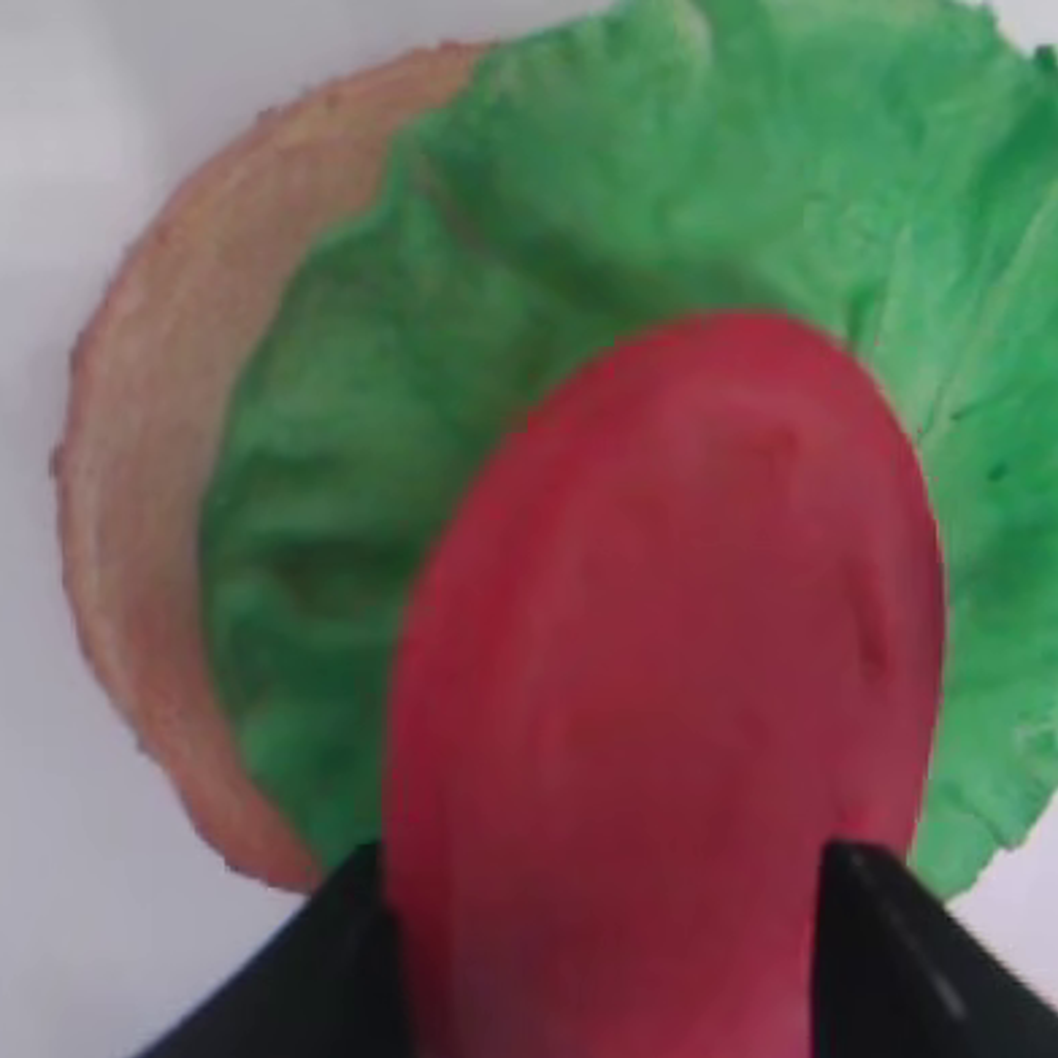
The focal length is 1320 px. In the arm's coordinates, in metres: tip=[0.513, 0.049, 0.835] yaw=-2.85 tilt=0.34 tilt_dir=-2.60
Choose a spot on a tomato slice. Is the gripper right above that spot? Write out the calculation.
Tomato slice: at (669, 729)
Going straight down, the gripper lands at: (628, 894)
Error right in the image ≈ 0.002 m
Error up in the image ≈ 0.018 m
Image right, in the arm's axes = (cos(yaw), sin(yaw)) = (cos(-2.85), sin(-2.85)) = (-0.958, -0.287)
Image up, in the arm's axes = (-sin(yaw), cos(yaw)) = (0.287, -0.958)
Move = error right × image right + error up × image up = 0.002 × (-0.958, -0.287) + 0.018 × (0.287, -0.958) = (0.003, -0.018) m
Target = tip + move = (0.513, 0.049) + (0.003, -0.018) = (0.516, 0.031) m
Distance to move = √(0.003² + (-0.018)²) = 0.018 m
Lined up (within 0.02 m)? 0.018 < 0.02, so yes
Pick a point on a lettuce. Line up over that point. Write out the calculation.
Lettuce: at (980, 355)
Going straight down, the gripper lands at: (628, 894)
Error right in the image ≈ 0.048 m
Error up in the image ≈ 0.044 m
Image right, in the arm's axes = (cos(yaw), sin(yaw)) = (cos(-2.85), sin(-2.85)) = (-0.958, -0.287)
Image up, in the arm's axes = (-sin(yaw), cos(yaw)) = (0.287, -0.958)
Move = error right × image right + error up × image up = 0.048 × (-0.958, -0.287) + 0.044 × (0.287, -0.958) = (-0.033, -0.056) m
Target = tip + move = (0.513, 0.049) + (-0.033, -0.056) = (0.480, -0.007) m
Distance to move = √((-0.033)² + (-0.056)²) = 0.065 m
Lined up before the move (within 0.02 m)? 0.065 ≥ 0.02, so no
